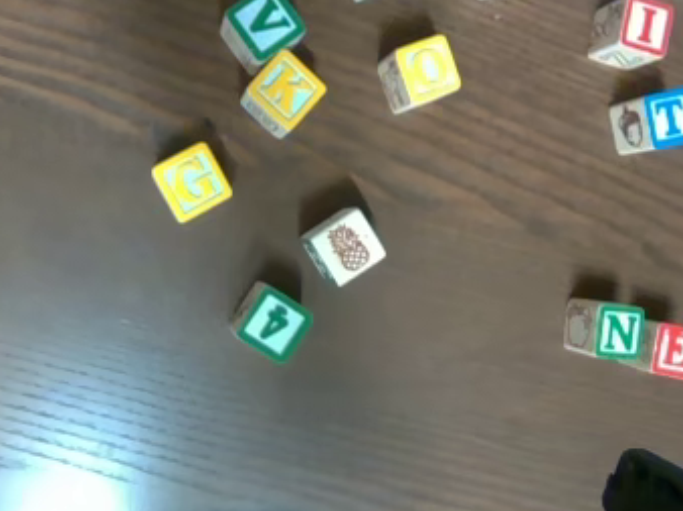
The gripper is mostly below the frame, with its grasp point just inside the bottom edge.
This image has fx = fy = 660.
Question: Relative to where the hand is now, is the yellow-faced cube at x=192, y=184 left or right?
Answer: left

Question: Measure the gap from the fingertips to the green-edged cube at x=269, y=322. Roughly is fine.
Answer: 23 centimeters

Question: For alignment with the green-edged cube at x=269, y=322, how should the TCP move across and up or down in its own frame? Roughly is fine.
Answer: left: 1 centimeter; down: 10 centimeters

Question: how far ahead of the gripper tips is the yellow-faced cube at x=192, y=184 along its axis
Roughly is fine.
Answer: 23 centimeters

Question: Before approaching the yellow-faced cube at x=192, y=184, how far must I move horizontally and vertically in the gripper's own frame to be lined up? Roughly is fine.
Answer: left: 4 centimeters; down: 4 centimeters

